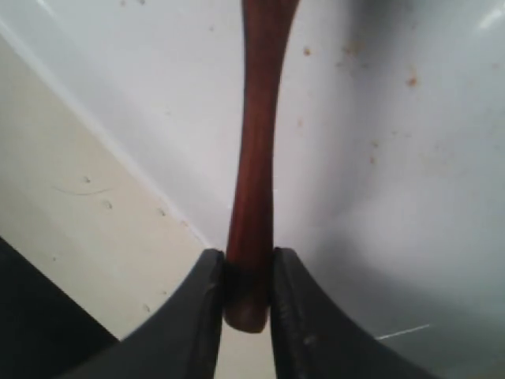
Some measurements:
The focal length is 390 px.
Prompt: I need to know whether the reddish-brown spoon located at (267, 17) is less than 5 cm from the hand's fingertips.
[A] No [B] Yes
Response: [A] No

